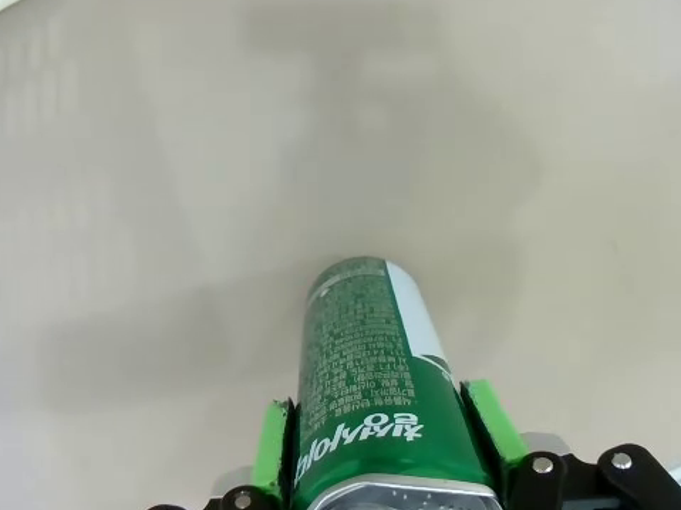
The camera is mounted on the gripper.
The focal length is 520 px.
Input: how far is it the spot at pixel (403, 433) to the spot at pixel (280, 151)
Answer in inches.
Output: Estimated: 5.2 inches.
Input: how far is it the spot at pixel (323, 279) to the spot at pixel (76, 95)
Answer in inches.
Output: Estimated: 5.1 inches.
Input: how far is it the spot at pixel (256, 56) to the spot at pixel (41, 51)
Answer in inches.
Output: Estimated: 3.6 inches.
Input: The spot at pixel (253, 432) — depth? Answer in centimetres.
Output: Close to 24.2 centimetres.
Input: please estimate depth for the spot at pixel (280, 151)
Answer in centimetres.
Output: It's roughly 20.2 centimetres from the lens.
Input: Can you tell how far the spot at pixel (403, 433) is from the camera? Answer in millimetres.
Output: Roughly 101 millimetres.
